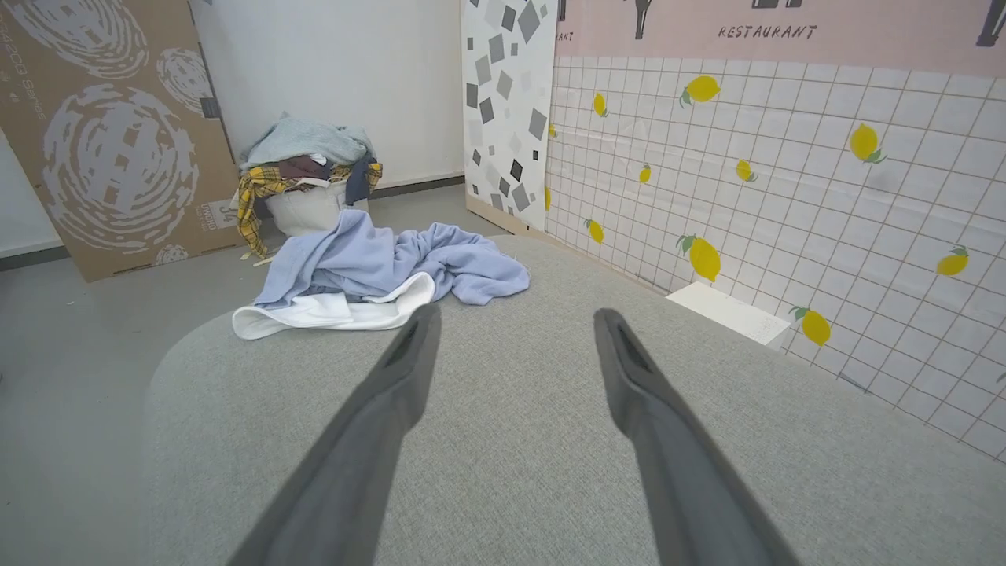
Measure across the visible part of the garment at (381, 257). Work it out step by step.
True size ≈ 25.7 cm
Edge pixels: (274, 259), (506, 256)
Size in pixels = sqrt((506 - 274)^2 + (259 - 256)^2) = 232 px
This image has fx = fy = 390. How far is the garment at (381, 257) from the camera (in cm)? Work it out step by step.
Depth = focal length * true size / size in pixels = 390 * 25.7 / 232 = 43.2 cm
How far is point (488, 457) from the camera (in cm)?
26.4
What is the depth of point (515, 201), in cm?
148.2
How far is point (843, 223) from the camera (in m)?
0.679
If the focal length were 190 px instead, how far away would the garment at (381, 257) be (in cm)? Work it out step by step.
Depth = focal length * true size / size in pixels = 190 * 25.7 / 232 = 21.0 cm
